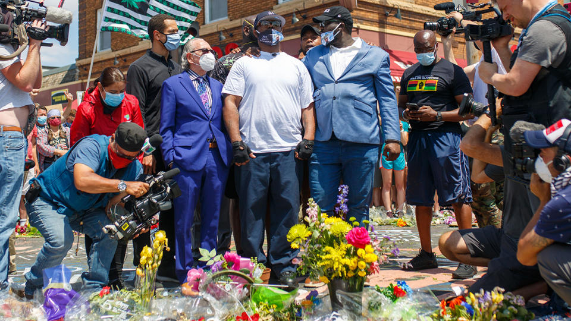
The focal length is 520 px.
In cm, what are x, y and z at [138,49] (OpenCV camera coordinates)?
(-529, -398, 1853)

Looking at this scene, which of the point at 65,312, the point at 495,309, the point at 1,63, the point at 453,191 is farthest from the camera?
the point at 453,191

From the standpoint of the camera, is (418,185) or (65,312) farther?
(418,185)

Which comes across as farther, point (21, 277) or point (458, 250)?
point (21, 277)

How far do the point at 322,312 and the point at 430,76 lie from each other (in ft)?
9.70

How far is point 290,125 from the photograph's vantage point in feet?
14.9

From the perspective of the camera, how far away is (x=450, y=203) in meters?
4.92

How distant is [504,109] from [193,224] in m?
3.14

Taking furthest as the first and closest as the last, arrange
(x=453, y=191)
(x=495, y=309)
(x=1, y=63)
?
1. (x=453, y=191)
2. (x=1, y=63)
3. (x=495, y=309)

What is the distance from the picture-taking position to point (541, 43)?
300cm

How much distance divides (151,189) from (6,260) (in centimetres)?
121

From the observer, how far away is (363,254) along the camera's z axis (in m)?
2.88

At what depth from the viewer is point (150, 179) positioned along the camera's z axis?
13.4 feet

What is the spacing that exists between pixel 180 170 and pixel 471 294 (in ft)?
8.59

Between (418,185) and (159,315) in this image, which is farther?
(418,185)

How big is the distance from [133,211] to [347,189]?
5.30 ft

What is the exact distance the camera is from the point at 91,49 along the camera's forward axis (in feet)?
68.0

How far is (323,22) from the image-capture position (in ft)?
15.7

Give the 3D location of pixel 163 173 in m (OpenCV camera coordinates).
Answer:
(-0.95, 0.10, 4.03)

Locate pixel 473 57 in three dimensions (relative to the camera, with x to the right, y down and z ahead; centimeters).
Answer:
(347, -190, 953)

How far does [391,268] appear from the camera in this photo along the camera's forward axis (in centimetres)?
493

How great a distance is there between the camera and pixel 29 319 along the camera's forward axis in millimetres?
3244

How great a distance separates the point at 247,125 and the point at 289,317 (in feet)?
6.39
